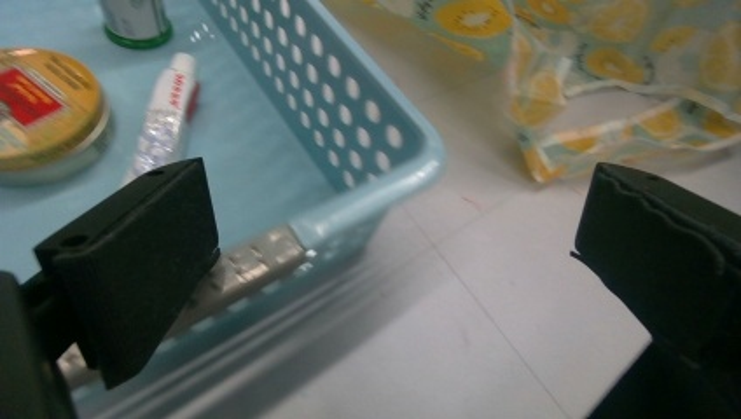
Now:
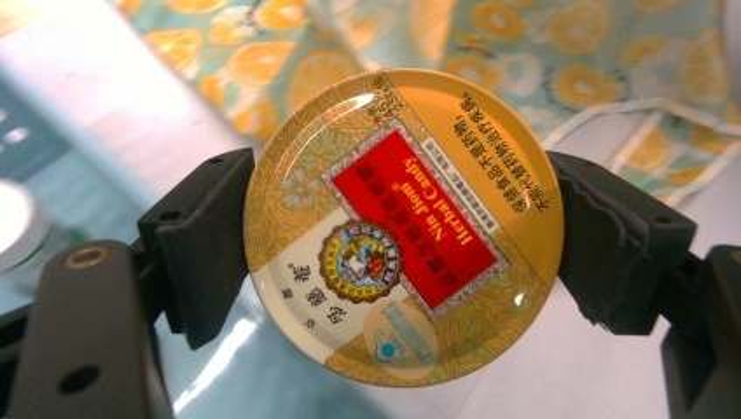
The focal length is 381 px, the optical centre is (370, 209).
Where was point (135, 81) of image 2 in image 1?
out of view
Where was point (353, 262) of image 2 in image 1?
out of view
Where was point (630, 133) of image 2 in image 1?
[647, 108]
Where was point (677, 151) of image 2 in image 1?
[686, 130]
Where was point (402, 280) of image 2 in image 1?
moved
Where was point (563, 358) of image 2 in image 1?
[548, 239]
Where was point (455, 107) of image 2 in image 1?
moved
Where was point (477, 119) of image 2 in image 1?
moved
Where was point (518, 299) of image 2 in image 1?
moved
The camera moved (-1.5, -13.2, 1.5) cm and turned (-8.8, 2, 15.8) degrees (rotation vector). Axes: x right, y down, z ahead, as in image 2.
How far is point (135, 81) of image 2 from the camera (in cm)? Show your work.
Match in image 1: out of view, so can't triangulate
Estimated depth: about 26.6 cm
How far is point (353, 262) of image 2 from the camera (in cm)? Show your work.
Match in image 1: out of view, so can't triangulate
Estimated depth: about 7.6 cm
